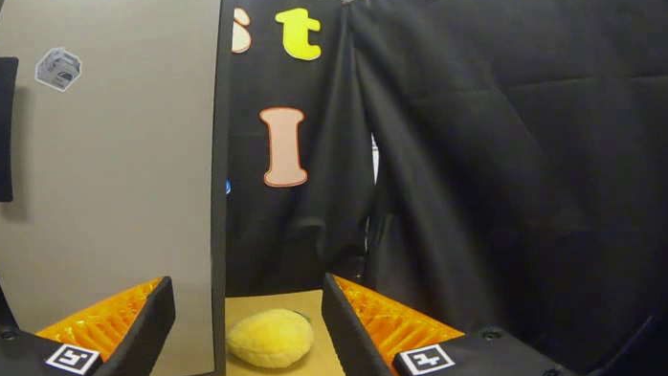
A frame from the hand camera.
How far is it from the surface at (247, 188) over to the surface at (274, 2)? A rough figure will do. That's roughly 87 centimeters.
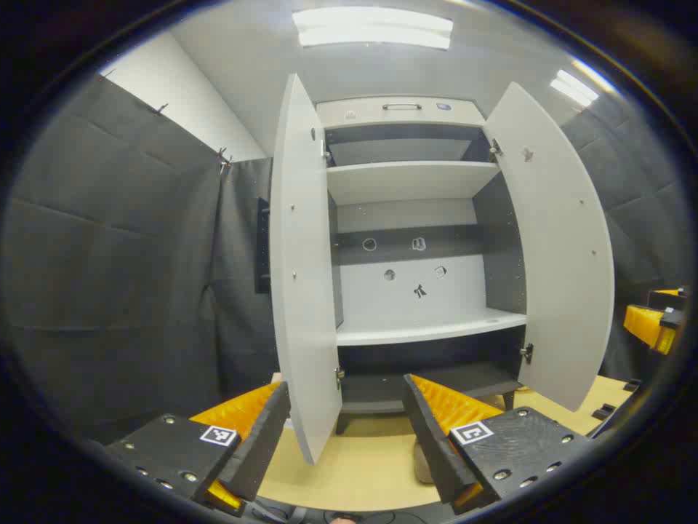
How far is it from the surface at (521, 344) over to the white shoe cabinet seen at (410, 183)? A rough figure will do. That's roughly 62 centimeters.
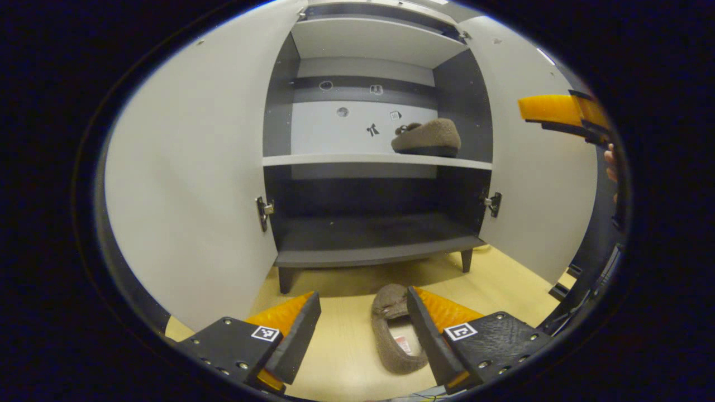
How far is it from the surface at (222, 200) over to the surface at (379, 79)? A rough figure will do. That's roughly 60 centimeters.
